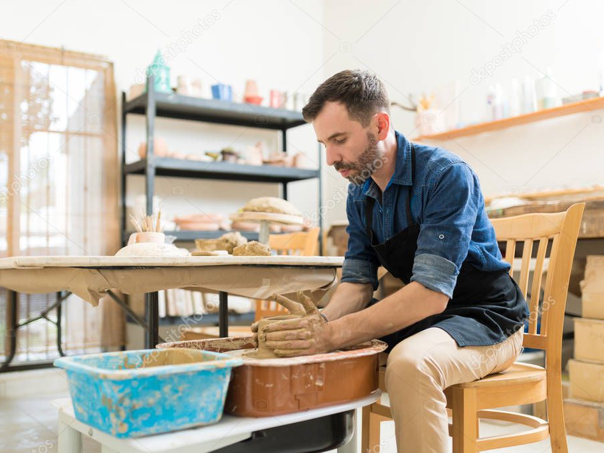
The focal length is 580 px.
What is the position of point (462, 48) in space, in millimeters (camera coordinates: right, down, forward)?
(1176, -1299, 4238)

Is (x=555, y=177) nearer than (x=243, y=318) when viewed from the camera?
Yes

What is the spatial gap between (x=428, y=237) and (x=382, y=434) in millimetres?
1565

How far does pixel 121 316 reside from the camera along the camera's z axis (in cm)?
445

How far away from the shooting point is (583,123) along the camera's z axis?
11.1 feet

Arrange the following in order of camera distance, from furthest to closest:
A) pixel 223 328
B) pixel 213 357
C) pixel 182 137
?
pixel 182 137 → pixel 223 328 → pixel 213 357

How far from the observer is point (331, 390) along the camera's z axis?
1136 millimetres

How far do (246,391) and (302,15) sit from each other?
16.6 feet

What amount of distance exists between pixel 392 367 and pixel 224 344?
1.28 ft

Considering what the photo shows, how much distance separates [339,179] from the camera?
5.33 metres

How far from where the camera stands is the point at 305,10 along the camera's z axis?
5574mm

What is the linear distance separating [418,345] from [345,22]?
183 inches

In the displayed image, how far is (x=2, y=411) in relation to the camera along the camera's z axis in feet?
10.2

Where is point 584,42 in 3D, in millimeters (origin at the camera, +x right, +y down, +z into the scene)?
(1674, -1093, 3426)

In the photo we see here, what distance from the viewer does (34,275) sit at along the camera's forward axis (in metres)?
1.89

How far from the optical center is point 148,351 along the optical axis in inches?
45.3

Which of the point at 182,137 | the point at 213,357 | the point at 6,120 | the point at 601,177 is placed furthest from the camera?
the point at 182,137

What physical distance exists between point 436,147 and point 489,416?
0.81 metres

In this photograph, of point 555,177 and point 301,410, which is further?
point 555,177

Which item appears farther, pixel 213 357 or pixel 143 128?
pixel 143 128

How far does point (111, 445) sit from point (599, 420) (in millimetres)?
2265

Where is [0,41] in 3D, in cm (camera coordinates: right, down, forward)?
(-210, -129, 408)

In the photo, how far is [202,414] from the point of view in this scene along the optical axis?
3.20ft
